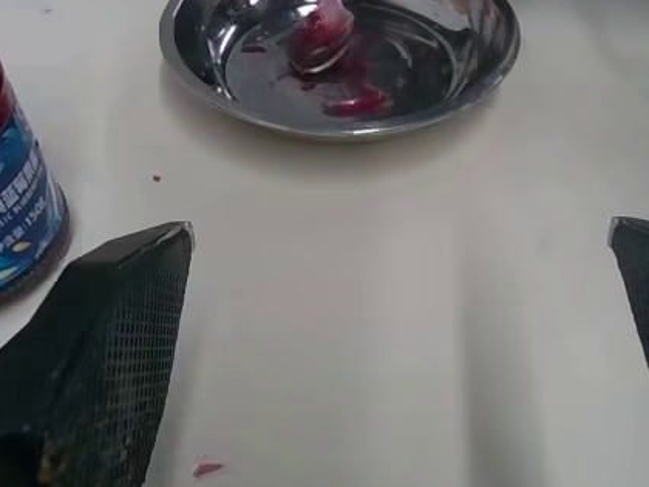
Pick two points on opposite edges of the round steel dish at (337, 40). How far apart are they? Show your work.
True size ≈ 13.3 cm
Opposite edges: (160, 30), (517, 51)
Apparent size = √((517 − 160)² + (51 − 30)²) = 358 px
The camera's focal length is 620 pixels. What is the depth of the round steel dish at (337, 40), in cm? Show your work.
Depth = focal length × true size ÷ apparent size = 620 × 13.3 ÷ 358 = 23.0 cm
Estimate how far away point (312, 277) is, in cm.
18.1
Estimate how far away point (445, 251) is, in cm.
18.9
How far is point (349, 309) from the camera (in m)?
0.173
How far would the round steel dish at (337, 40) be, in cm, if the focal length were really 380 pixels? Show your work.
Depth = focal length × true size ÷ apparent size = 380 × 13.3 ÷ 358 = 14.1 cm
